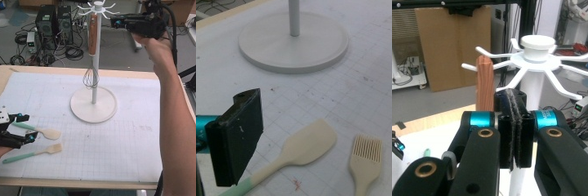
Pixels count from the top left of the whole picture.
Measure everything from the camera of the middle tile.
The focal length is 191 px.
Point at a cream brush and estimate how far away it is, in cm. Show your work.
Pixel: (366, 154)
Edge pixels: (349, 163), (381, 169)
Apparent span = sqrt((381 - 349)^2 + (169 - 163)^2) = 33 px
Real span ≈ 3.3 cm
Depth = focal length * real span / apparent span = 191 * 3.3 / 33 = 19.1 cm
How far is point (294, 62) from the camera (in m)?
0.306
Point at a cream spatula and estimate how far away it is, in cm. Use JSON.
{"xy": [303, 150], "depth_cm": 21.2}
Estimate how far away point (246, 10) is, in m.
0.461
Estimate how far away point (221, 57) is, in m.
0.326
